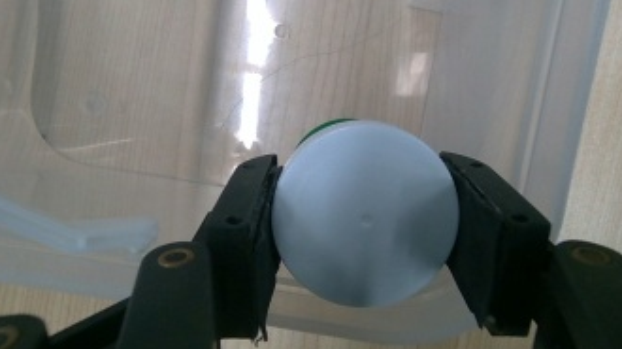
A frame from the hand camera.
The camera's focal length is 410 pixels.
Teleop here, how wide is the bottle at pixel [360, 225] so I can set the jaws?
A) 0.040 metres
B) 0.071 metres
A) 0.040 metres
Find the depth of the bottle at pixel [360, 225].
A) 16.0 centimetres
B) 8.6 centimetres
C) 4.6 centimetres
B) 8.6 centimetres
